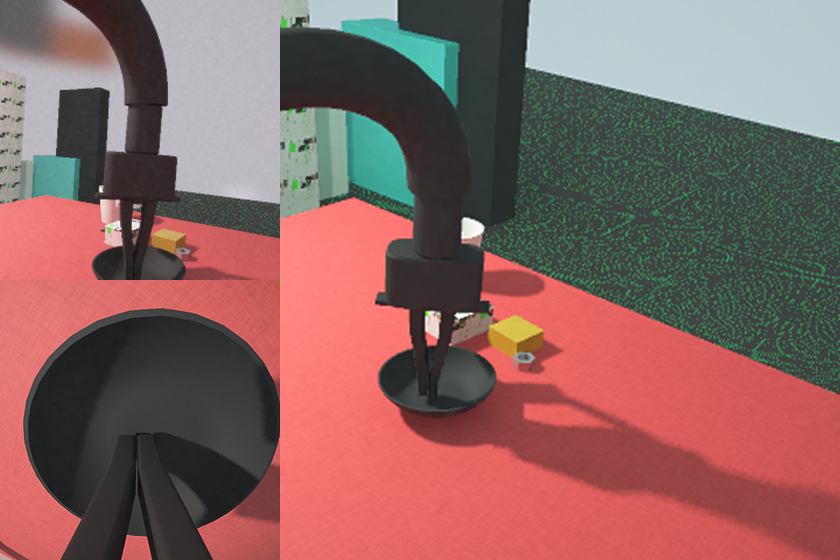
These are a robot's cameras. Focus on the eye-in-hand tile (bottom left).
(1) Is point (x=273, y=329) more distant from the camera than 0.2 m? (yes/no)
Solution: no
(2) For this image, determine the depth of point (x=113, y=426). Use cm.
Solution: I'd estimate 11.1 cm.
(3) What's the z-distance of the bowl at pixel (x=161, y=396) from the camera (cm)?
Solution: Approximately 10.2 cm.
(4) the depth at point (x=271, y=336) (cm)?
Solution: Around 8.7 cm.
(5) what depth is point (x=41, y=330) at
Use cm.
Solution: 8.9 cm or so.
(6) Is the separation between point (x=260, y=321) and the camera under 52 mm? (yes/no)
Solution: no
